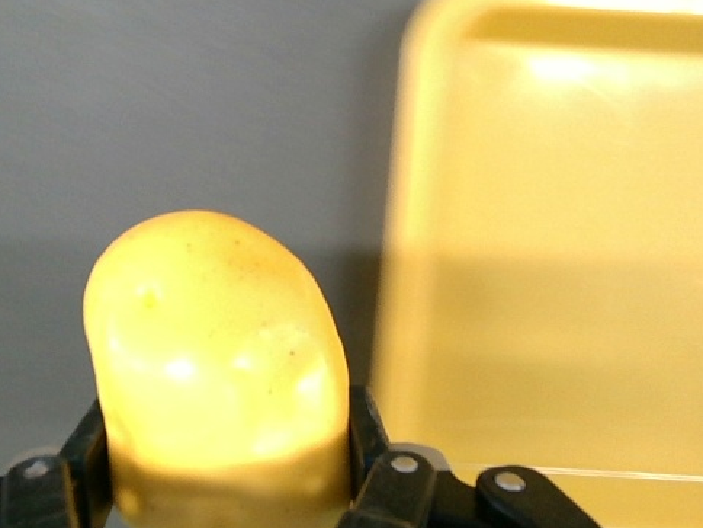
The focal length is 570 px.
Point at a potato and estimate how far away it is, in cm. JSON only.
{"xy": [218, 349], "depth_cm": 11.8}
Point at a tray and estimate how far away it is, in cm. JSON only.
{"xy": [573, 234], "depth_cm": 27.2}
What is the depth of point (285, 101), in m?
0.267
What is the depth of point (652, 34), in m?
0.249
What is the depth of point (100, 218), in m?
0.276
